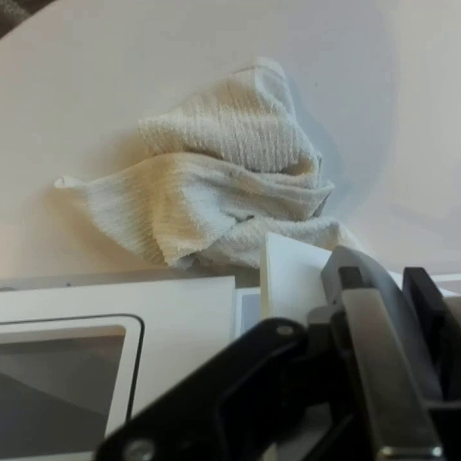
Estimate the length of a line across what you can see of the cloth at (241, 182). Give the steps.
True span ≈ 17.5 cm
Endpoints: (114, 240), (315, 149)
Apparent span = √((315 - 114)² + (240 - 149)²) = 221 px
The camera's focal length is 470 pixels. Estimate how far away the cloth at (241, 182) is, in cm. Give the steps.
Distance from the camera = focal length · true span / apparent span = 470 · 17.5 / 221 = 37.2 cm
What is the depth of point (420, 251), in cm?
44.5
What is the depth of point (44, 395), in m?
0.334
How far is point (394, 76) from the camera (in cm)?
37.5
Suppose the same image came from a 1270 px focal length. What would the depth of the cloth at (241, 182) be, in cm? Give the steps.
Distance from the camera = focal length · true span / apparent span = 1270 · 17.5 / 221 = 100.6 cm
